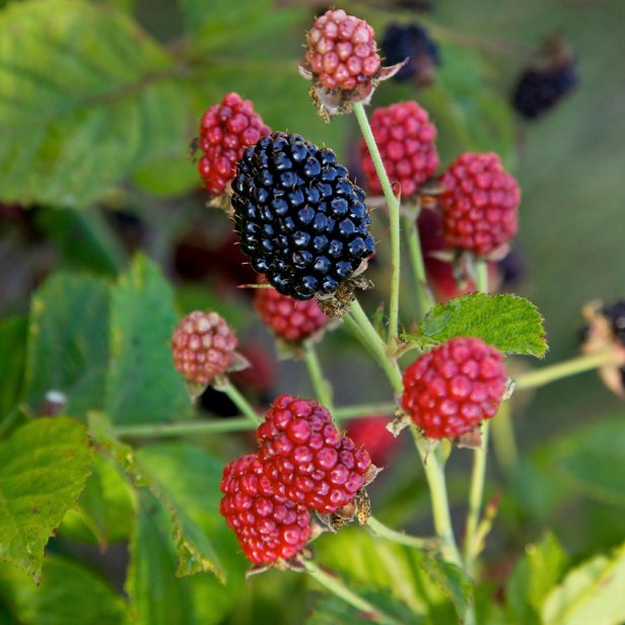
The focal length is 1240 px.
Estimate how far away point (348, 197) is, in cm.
18.0
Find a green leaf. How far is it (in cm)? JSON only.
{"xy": [179, 514], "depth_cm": 20.1}
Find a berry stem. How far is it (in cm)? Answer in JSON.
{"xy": [478, 457], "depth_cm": 20.7}
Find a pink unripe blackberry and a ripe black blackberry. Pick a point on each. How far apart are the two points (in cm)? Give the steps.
Pink unripe blackberry: pixel (309, 456), depth ≈ 17.8 cm
Ripe black blackberry: pixel (299, 215), depth ≈ 17.7 cm
Offset in the image plane ≈ 3.4 cm
Depth offset = 17.8 - 17.7 = 0.1 cm
Distance = √(offset in the image plane² + depth offset²) = √(3.4² + 0.1²) = 3.4 cm
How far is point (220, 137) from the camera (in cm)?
19.2
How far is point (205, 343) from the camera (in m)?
0.20
